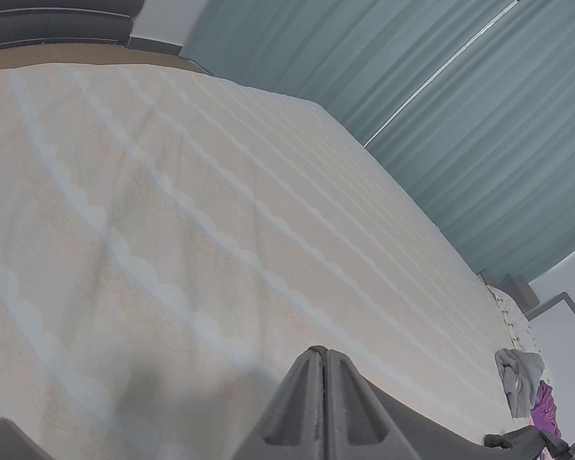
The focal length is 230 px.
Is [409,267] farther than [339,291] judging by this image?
Yes

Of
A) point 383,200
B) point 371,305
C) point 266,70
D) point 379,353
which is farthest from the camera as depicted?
point 266,70

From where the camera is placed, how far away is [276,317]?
18.8cm

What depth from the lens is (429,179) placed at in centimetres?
122.4

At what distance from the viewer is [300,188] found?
36.1 centimetres

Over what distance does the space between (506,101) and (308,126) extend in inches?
47.35

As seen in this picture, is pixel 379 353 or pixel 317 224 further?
pixel 317 224

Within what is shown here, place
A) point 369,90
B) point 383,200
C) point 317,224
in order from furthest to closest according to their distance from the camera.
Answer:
point 369,90
point 383,200
point 317,224

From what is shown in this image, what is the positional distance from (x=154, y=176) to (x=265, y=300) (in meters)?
0.153

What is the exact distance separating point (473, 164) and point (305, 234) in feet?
4.489

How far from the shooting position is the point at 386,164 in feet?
4.335

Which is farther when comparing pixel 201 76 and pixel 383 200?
pixel 383 200

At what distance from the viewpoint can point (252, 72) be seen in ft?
4.897

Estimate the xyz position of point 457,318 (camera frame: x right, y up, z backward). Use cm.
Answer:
(40.4, -21.6, -44.1)

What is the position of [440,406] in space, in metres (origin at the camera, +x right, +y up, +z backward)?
(0.196, -0.239, -0.216)

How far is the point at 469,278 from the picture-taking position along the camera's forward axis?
2.819 ft

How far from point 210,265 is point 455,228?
1600 millimetres

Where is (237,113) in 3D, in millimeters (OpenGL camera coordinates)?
(-97, 216, -408)

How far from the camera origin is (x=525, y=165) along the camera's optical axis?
2.967ft

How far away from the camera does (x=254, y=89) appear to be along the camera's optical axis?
23.13 inches

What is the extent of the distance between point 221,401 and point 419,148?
146.3cm

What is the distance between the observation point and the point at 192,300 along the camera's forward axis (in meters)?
0.156

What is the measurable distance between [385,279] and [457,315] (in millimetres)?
311
